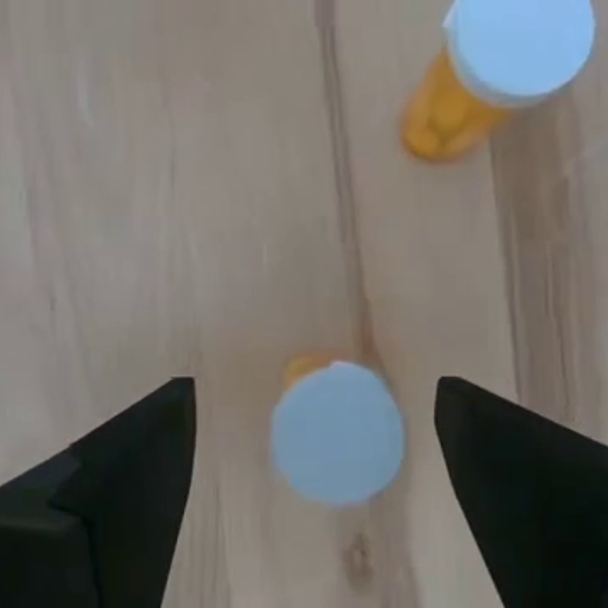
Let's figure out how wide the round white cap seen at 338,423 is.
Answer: 2.5 centimetres
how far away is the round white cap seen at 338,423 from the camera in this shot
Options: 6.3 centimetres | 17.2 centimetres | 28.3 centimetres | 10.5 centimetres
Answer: 10.5 centimetres
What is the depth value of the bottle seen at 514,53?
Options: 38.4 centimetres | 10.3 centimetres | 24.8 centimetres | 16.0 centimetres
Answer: 10.3 centimetres
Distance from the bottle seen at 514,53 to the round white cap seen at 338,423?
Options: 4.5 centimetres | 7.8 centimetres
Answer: 7.8 centimetres
